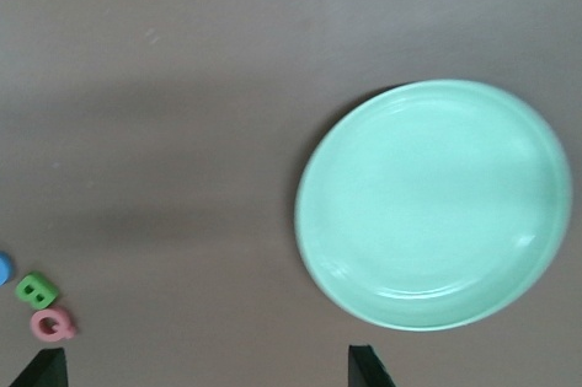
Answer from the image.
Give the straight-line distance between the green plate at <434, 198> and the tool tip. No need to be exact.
The gap between the jaw tips and the green plate at <434, 198> is about 11 inches.
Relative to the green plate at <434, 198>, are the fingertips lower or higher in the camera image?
The fingertips are lower in the camera image.
